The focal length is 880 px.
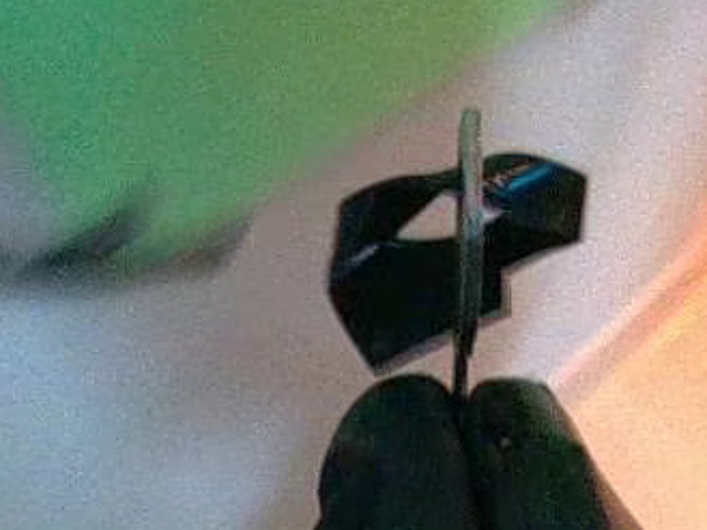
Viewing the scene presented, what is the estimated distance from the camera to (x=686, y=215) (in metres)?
0.88

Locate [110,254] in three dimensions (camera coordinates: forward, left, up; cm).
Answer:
(32.1, 8.7, 0.3)

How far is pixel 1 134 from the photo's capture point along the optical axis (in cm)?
26.5

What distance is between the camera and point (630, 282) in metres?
0.87

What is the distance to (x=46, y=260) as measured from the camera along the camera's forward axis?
0.30m

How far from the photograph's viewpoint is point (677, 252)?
3.088ft

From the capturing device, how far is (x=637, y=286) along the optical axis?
0.90 metres

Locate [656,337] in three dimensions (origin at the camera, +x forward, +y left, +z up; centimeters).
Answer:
(93.8, -32.9, -8.0)

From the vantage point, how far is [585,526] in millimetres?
67

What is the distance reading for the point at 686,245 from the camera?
95.4cm
